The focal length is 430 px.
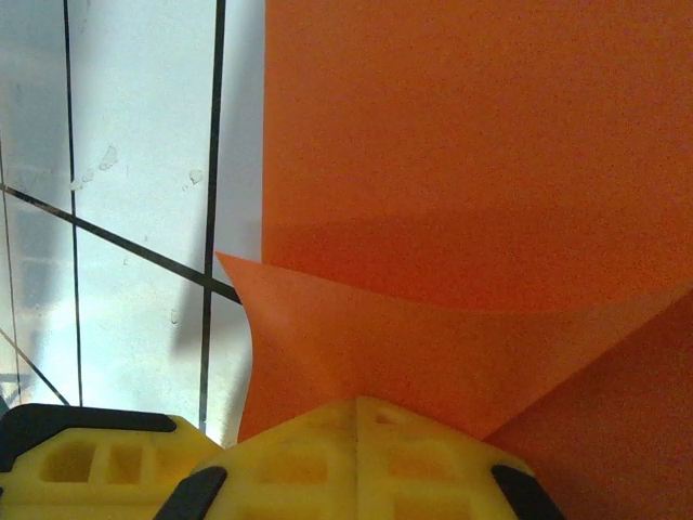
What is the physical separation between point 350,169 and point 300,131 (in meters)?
0.017

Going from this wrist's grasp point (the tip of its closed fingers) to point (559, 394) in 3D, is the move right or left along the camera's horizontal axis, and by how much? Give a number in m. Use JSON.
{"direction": "right", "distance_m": 0.032}

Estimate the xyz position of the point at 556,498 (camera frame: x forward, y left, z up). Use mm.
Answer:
(70, -35, -39)

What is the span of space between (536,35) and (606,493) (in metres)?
0.071

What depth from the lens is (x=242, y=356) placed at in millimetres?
121

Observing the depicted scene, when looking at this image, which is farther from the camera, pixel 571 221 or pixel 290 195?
pixel 290 195

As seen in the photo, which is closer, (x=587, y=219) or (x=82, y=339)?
(x=587, y=219)

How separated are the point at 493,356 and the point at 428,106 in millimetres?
45

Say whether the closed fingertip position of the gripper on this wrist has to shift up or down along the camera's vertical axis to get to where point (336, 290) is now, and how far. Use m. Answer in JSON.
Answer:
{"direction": "up", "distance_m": 0.029}

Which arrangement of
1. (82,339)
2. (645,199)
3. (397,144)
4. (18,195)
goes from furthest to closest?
(18,195) → (82,339) → (397,144) → (645,199)

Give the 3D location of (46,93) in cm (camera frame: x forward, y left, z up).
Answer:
(18.6, 13.2, 7.5)

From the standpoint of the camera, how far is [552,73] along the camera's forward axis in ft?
0.208

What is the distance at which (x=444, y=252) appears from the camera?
78mm

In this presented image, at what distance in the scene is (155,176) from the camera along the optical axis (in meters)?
0.138

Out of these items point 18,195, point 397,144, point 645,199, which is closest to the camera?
point 645,199

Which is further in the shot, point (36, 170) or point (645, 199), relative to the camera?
point (36, 170)

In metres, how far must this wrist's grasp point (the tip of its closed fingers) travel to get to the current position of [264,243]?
0.048

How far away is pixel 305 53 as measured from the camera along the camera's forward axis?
9.2 cm

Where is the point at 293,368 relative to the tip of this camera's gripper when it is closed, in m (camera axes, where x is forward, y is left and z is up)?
(0.013, 0.015, 0.008)

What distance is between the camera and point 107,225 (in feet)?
0.538

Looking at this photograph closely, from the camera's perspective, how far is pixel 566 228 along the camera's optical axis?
0.213ft

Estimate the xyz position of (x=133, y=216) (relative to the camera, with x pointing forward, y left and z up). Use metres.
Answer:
(0.150, 0.075, 0.017)

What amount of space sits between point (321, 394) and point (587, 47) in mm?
84

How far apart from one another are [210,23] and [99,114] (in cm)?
7.3

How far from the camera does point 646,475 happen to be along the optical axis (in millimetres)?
62

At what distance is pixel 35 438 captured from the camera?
0.322ft

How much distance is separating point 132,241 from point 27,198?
0.113m
